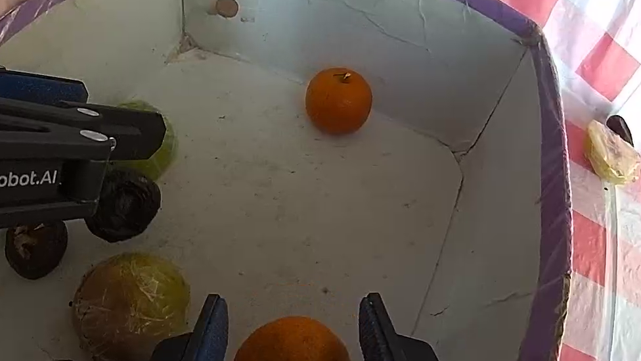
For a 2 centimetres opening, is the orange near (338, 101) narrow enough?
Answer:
no
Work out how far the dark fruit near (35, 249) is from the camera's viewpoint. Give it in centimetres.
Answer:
19.0 centimetres
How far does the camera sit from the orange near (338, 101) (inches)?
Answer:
9.7 inches
